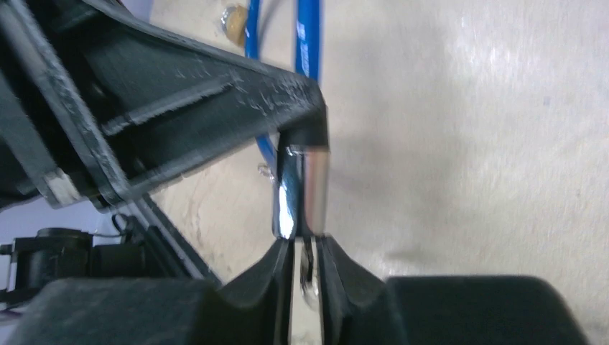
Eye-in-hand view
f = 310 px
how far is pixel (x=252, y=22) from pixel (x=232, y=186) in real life 16.5 cm
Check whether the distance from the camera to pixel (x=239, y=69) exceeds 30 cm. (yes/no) no
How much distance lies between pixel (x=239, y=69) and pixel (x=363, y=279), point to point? 8.8 cm
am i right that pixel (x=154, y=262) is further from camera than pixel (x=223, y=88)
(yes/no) yes
